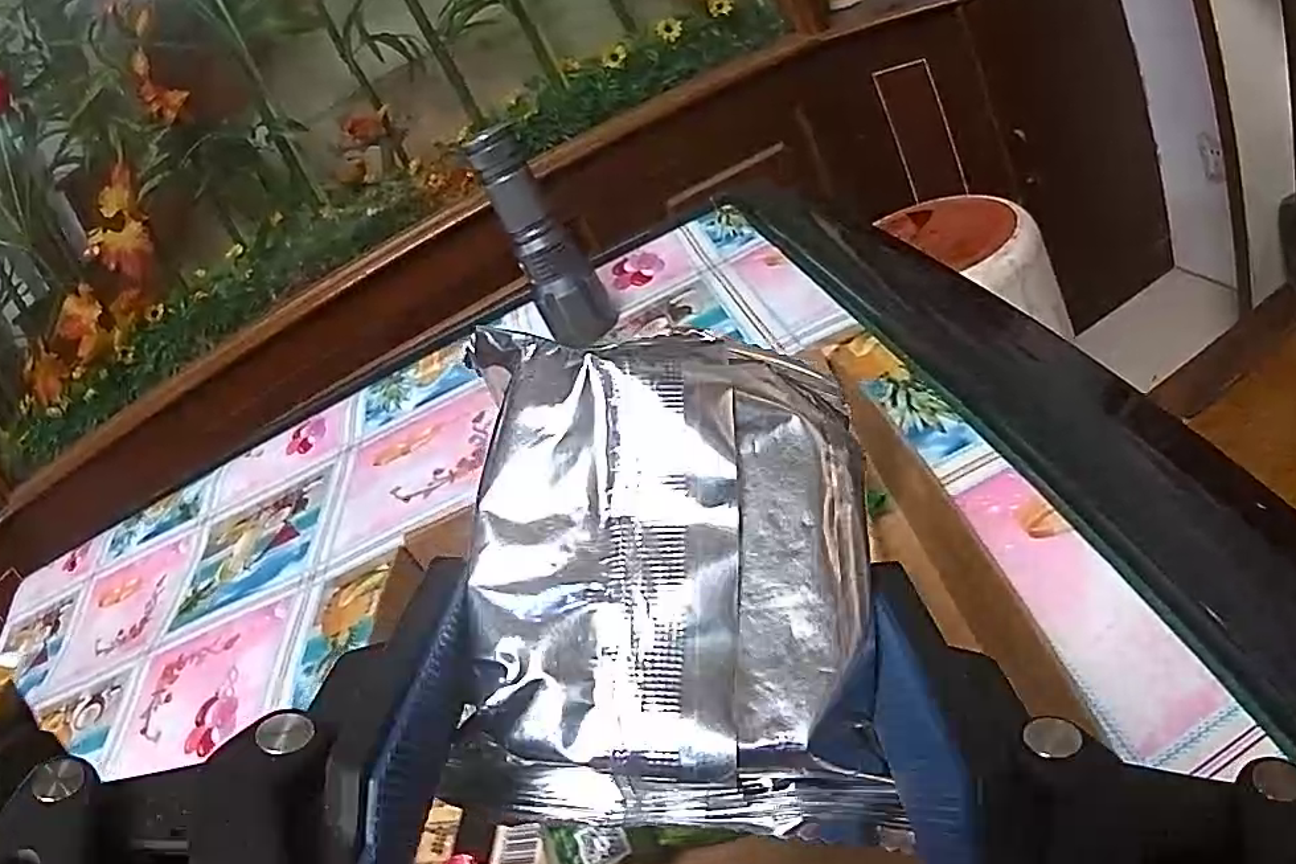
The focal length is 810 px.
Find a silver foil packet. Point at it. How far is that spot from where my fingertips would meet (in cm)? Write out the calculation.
Where the fingertips would meet: pixel (666, 587), depth: about 12.9 cm
Silver foil packet: pixel (669, 581), depth: about 10.9 cm
Forward = object depth - fingertip depth = 10.9 - 12.9 = -2.0 cm
Right of the fingertips: about 0.0 cm
Down from the fingertips: about -0.7 cm
Total distance = sqrt(forward^2 + right^2 + down^2) = sqrt((-2.0)^2 + 0.0^2 + (-0.7)^2) = 2.1 cm
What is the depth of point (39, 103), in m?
1.07
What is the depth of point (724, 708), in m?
0.10
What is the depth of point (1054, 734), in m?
0.07
